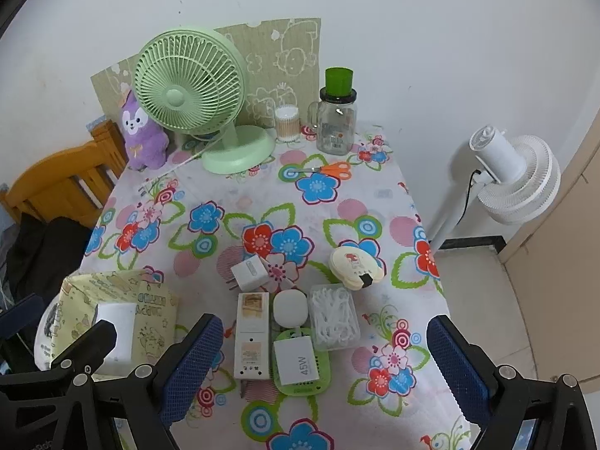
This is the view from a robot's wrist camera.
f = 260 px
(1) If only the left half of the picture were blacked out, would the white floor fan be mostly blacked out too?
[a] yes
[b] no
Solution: b
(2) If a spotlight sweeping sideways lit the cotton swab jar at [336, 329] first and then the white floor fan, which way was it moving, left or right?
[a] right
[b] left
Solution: a
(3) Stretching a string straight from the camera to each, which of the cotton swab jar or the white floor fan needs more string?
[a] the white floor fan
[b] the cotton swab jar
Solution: a
